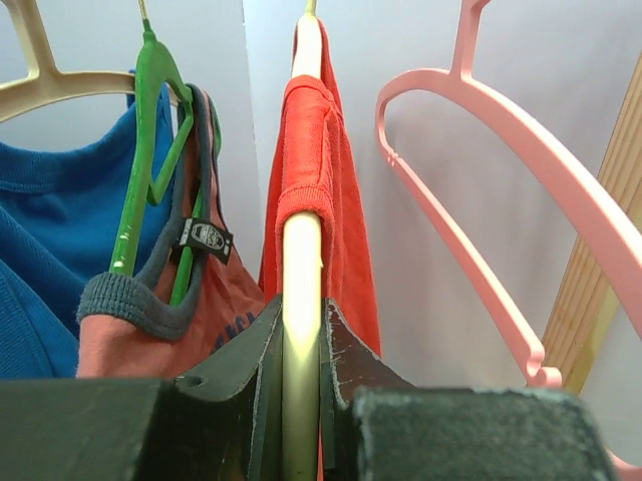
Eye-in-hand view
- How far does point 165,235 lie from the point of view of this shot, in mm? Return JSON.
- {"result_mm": 256}
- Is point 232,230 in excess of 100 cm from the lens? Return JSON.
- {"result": false}
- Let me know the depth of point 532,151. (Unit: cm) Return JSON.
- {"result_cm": 15.9}
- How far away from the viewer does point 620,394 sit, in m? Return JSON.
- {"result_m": 0.435}
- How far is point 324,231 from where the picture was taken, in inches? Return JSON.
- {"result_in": 5.2}
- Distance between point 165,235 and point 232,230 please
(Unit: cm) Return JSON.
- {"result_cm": 41.5}
